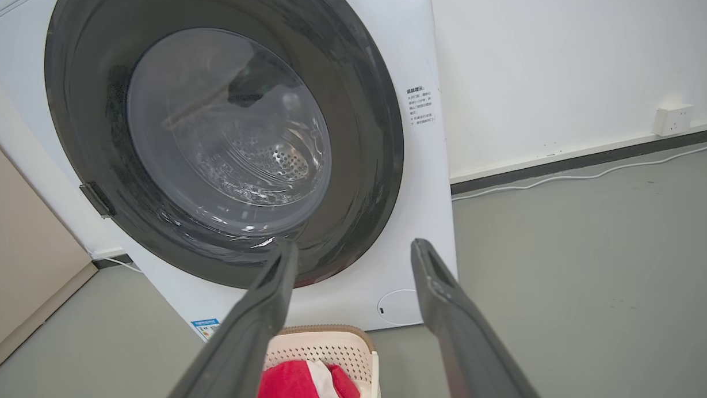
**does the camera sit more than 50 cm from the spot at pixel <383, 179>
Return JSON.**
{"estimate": false}

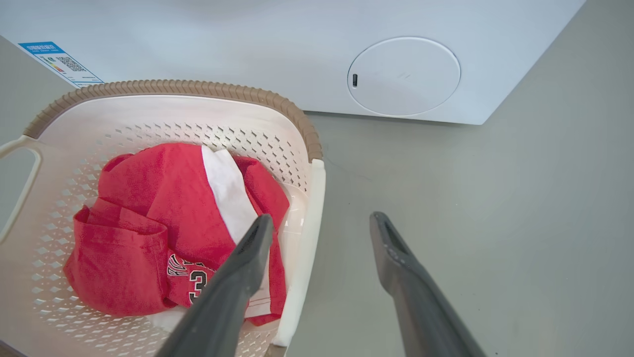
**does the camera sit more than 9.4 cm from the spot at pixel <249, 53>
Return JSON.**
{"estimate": true}

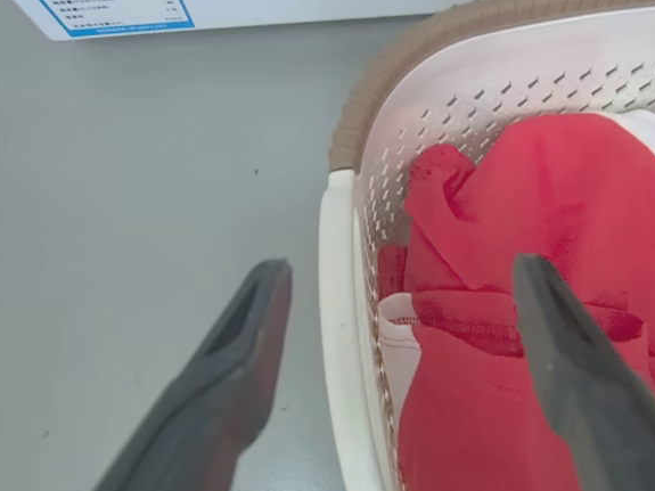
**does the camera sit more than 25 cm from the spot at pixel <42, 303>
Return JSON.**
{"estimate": true}

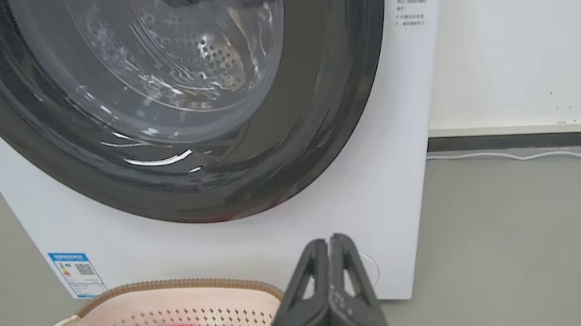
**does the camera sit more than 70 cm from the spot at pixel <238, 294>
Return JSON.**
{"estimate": false}

